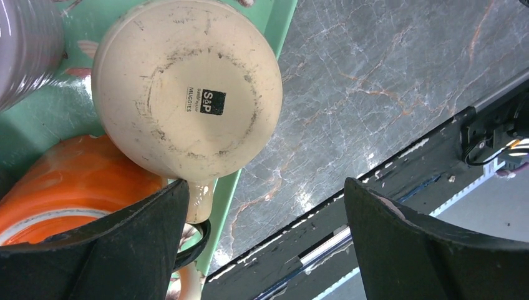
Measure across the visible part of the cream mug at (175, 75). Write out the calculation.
True size ≈ 8.4 cm
Opposite edges: (122, 17), (252, 158)
Size in pixels = √((252 − 122)² + (158 − 17)²) = 192 px
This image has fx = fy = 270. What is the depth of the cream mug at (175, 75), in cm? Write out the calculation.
Depth = focal length × true size ÷ size in pixels = 270 × 8.4 ÷ 192 = 11.8 cm
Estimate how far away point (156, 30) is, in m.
0.108
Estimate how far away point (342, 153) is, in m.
0.278
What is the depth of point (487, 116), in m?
0.332
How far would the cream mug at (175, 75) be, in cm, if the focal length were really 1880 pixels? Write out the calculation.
Depth = focal length × true size ÷ size in pixels = 1880 × 8.4 ÷ 192 = 82.2 cm
